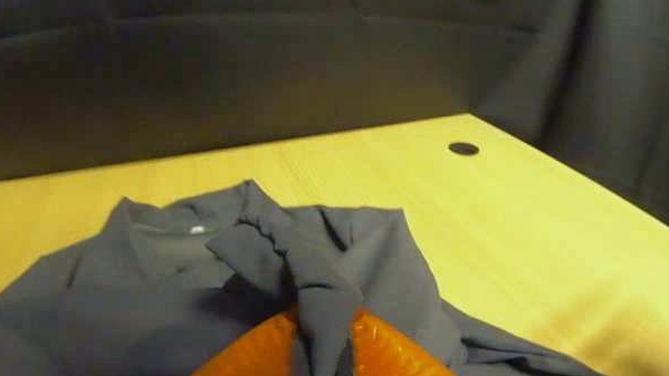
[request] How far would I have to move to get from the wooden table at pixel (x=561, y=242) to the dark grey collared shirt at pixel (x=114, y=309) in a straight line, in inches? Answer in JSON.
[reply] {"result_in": 18.6}
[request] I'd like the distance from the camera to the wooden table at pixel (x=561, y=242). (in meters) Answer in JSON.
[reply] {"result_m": 0.371}
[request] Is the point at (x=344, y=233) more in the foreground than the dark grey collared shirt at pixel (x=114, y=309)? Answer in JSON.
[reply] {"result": false}
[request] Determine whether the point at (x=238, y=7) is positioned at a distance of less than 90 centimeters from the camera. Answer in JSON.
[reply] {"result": true}
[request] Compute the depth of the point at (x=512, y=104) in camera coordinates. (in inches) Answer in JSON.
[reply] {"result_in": 26.3}
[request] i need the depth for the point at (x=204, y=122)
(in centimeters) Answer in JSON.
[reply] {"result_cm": 49.4}
